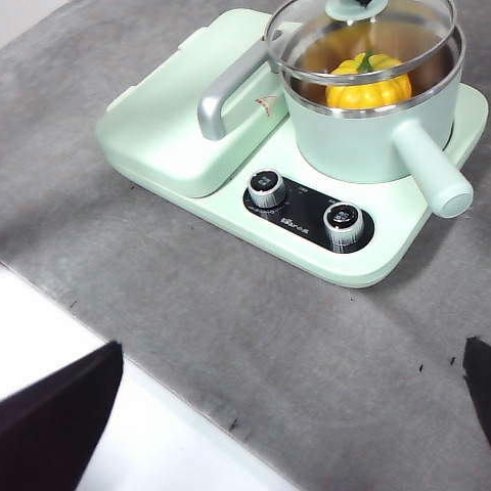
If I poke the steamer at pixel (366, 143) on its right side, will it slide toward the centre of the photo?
yes
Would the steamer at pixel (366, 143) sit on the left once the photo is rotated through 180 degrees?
yes
